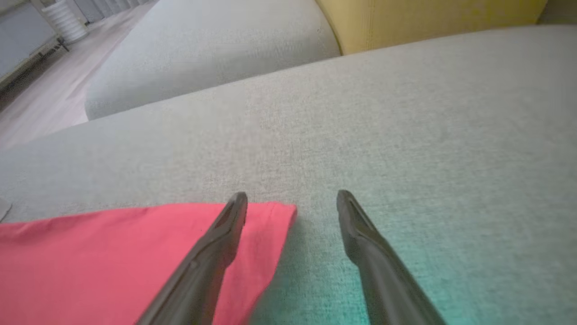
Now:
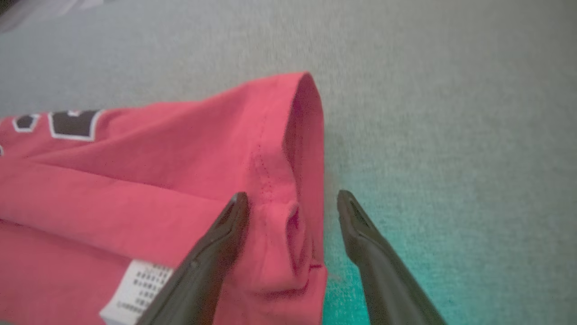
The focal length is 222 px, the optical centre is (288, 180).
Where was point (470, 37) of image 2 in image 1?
[490, 215]
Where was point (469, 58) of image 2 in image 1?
[496, 261]
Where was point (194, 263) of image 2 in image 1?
on the gripper
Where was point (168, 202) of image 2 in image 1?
out of view
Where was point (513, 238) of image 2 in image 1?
out of view
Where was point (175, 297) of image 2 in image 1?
on the gripper
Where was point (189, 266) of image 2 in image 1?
on the gripper
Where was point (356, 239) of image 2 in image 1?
on the gripper
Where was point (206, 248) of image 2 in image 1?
on the gripper
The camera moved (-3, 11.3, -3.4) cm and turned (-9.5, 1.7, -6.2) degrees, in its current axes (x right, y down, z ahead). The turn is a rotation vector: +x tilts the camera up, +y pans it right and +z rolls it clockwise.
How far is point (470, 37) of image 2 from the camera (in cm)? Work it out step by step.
Match in image 1: (490, 215)
Lens distortion: too large to triangulate
Estimated depth ≈ 15.2 cm
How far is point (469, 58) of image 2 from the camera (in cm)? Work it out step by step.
Match in image 1: (496, 261)
Lens distortion: too large to triangulate
Estimated depth ≈ 14.2 cm
